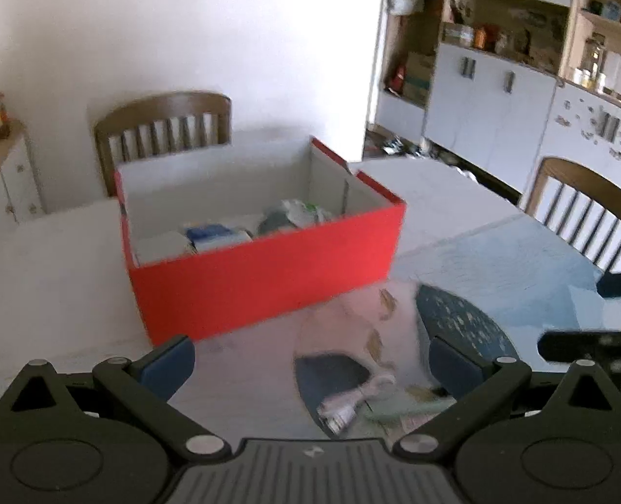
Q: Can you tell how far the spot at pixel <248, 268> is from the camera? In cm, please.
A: 31.3 cm
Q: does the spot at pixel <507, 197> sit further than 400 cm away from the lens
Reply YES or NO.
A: NO
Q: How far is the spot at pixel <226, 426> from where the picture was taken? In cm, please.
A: 27.2 cm
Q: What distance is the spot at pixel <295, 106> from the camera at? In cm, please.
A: 128.3 cm
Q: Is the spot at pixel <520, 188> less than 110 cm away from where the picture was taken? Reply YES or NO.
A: NO
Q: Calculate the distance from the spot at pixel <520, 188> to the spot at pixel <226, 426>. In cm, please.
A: 238.9 cm
